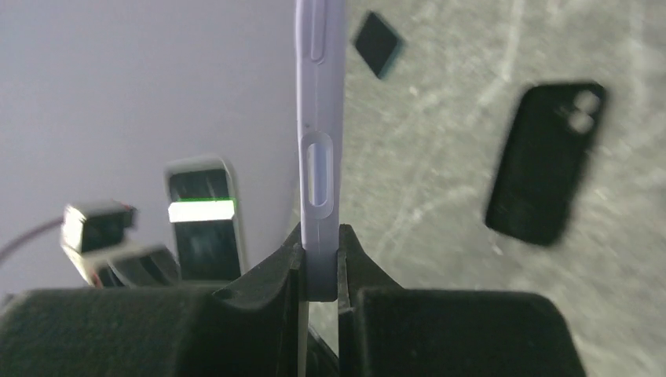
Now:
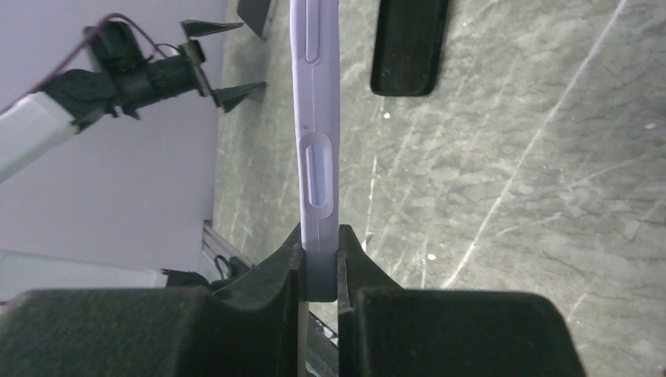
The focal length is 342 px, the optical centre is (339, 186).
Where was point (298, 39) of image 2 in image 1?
moved
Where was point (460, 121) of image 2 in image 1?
[587, 288]
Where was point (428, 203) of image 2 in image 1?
hidden
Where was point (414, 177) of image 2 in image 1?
hidden
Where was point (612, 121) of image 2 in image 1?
out of view
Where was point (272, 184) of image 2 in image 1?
hidden
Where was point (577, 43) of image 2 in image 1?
out of view
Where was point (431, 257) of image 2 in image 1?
out of view
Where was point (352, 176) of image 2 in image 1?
hidden
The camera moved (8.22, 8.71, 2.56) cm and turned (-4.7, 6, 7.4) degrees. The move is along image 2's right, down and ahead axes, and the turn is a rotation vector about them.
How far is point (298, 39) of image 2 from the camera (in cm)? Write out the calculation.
In image 1: it moved, so can't triangulate
Depth ≈ 8.7 cm
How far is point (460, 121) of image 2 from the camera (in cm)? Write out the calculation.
In image 1: (587, 288)
Lens distortion: small
With the camera's turn undone = (587, 288) rotated by (4.7, -6, -7.4) degrees = (541, 225)
Shift in y = 225 − 121 = 104 px
Pixels from centre = 225 − 186 = 39 px
Depth = (focal length × move down − pixels from centre × move ahead) / shift = (342 × 8.71 − 39 × 2.56) / 104 = (2978.82 − 99.84) / 104 = 2878.98 / 104 = 27.7 cm
